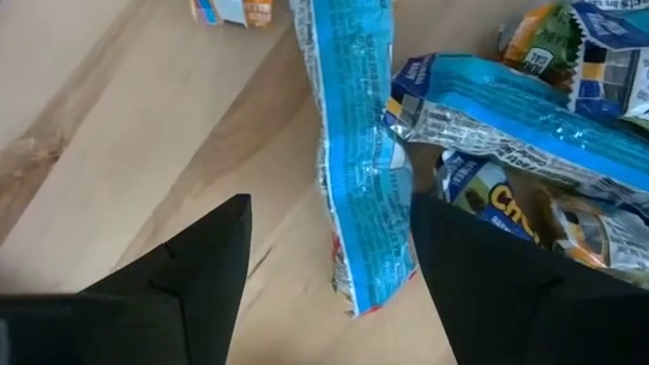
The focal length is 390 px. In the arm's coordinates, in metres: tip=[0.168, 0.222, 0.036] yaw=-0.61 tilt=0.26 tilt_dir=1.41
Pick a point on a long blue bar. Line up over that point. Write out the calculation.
Long blue bar: at (355, 137)
Going straight down, the gripper lands at: (341, 193)
Offset right in the image ≈ 0.005 m
Offset up in the image ≈ 0.019 m
Image right, in the arm's axes = (cos(yaw), sin(yaw)) = (cos(-0.61), sin(-0.61)) = (0.820, -0.573)
Image up, in the arm's axes = (-sin(yaw), cos(yaw)) = (0.573, 0.820)
Move = offset right × image right + offset up × image up = 0.005 × (0.820, -0.573) + 0.019 × (0.573, 0.820) = (0.015, 0.013) m
New position = tip + move = (0.168, 0.222) + (0.015, 0.013) = (0.183, 0.235) m
Distance to move = √(0.015² + 0.013²) = 0.01985 m
Lined up before the move (within 0.02 m)? 0.01985 < 0.02, so yes
